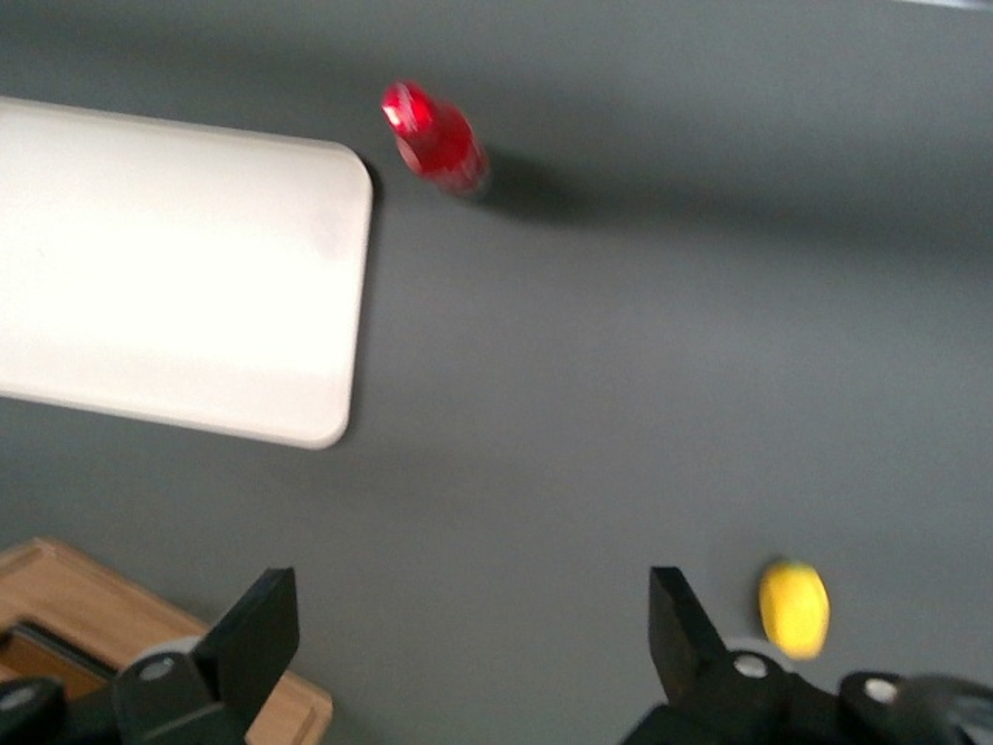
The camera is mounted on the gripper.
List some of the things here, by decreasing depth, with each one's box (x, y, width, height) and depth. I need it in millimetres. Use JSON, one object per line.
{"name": "brown wooden box", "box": [0, 539, 332, 206], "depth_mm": 569}
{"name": "white rectangular tray", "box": [0, 98, 372, 351], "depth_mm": 540}
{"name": "yellow oval object", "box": [759, 562, 71, 98], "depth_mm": 529}
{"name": "red bottle", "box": [382, 81, 108, 115], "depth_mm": 357}

